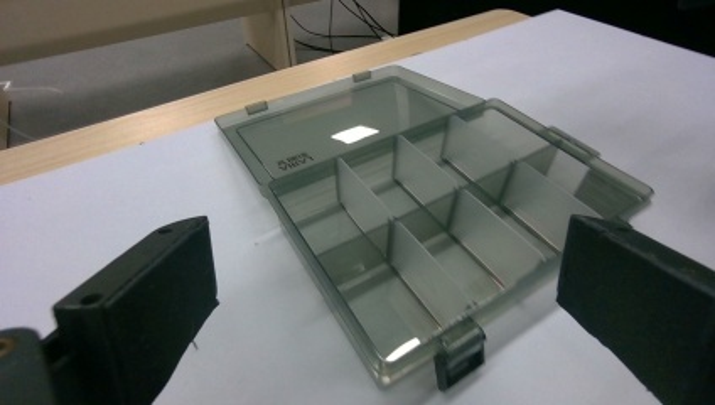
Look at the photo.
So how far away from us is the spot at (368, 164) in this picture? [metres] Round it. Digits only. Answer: 0.30
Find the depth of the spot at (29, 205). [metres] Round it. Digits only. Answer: 0.27
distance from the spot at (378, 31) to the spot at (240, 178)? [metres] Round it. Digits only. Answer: 2.07
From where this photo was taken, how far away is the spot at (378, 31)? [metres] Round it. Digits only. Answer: 2.11
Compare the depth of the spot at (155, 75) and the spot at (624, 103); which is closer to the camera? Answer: spot at (624, 103)
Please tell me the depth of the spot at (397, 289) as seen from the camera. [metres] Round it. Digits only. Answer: 0.22
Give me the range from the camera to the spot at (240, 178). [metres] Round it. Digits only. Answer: 0.29
